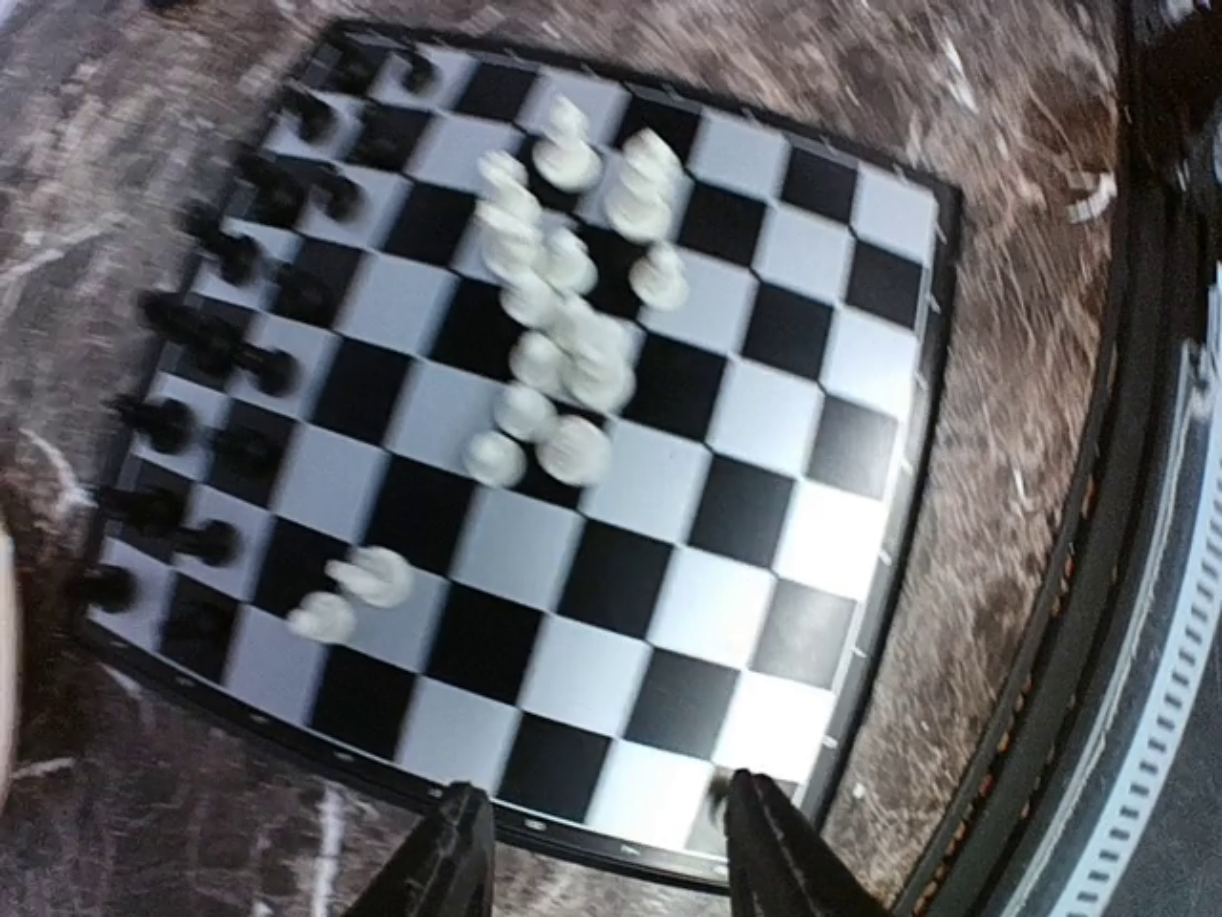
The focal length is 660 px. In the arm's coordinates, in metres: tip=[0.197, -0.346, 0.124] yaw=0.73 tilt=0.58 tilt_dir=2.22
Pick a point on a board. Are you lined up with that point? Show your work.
Board: at (659, 629)
Going straight down, the gripper lands at: (590, 690)
Error right in the image ≈ 0.022 m
Error up in the image ≈ 0.018 m
Image right, in the arm's axes = (cos(yaw), sin(yaw)) = (cos(0.73), sin(0.73)) = (0.745, 0.667)
Image up, in the arm's axes = (-sin(yaw), cos(yaw)) = (-0.667, 0.745)
Move = error right × image right + error up × image up = 0.022 × (0.745, 0.667) + 0.018 × (-0.667, 0.745) = (0.004, 0.028) m
Target = tip + move = (0.197, -0.346) + (0.004, 0.028) = (0.201, -0.318) m
Distance to move = √(0.004² + 0.028²) = 0.028 m
Lined up (within 0.02 m)? 0.028 ≥ 0.02, so no
